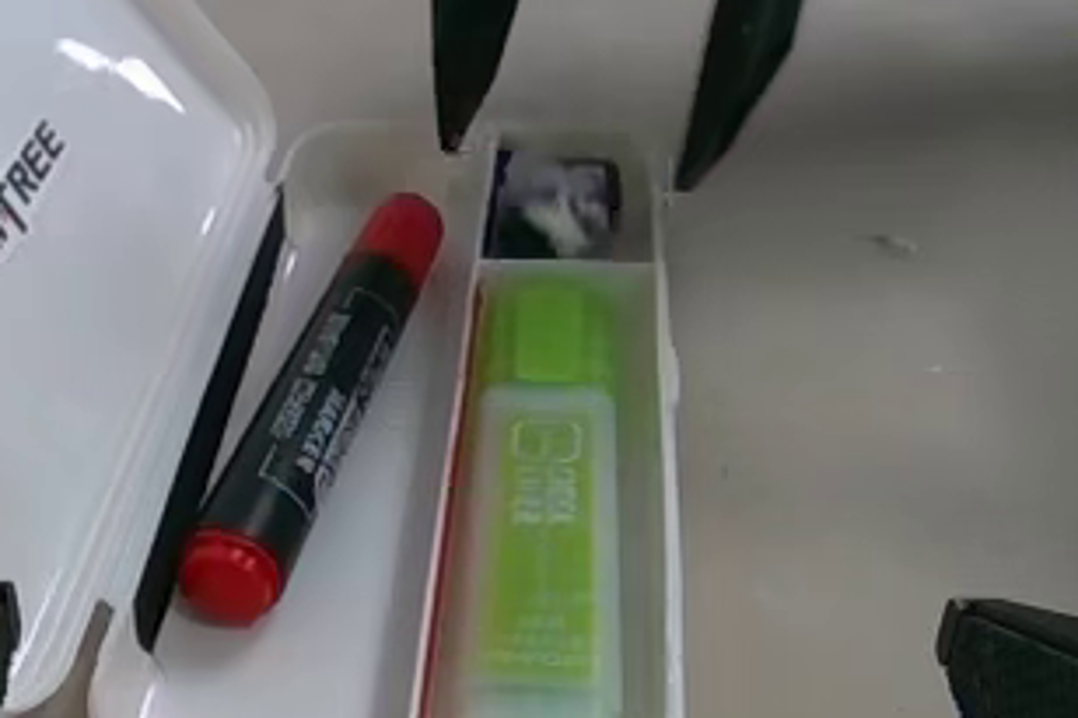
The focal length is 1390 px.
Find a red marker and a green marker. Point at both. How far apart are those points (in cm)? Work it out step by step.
Red marker: at (253, 527), depth: about 22.4 cm
Green marker: at (540, 551), depth: about 21.7 cm
Difference across the image: about 4.6 cm
Depth difference = 22.4 - 21.7 = 0.7 cm
Total distance = sqrt(difference across the image^2 + depth difference^2) = sqrt(4.6^2 + 0.7^2) = 4.7 cm
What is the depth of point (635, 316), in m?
0.262
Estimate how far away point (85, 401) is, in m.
0.237
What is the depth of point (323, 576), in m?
0.237
